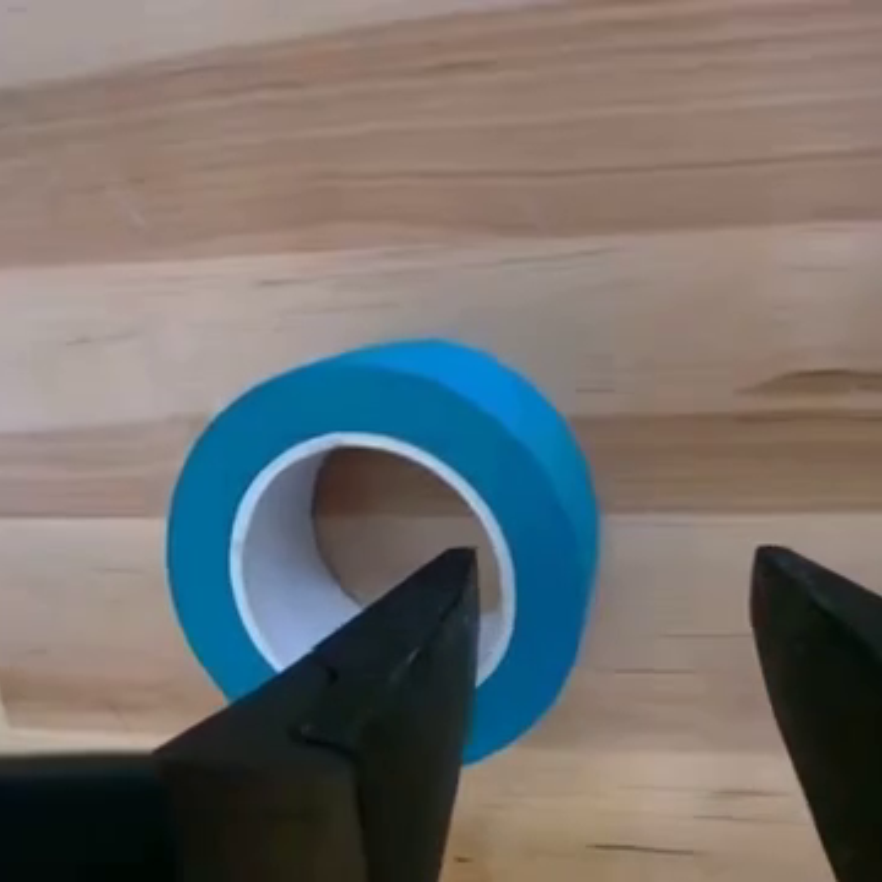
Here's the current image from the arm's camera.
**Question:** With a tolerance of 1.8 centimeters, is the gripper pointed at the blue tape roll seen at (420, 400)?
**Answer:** Nope

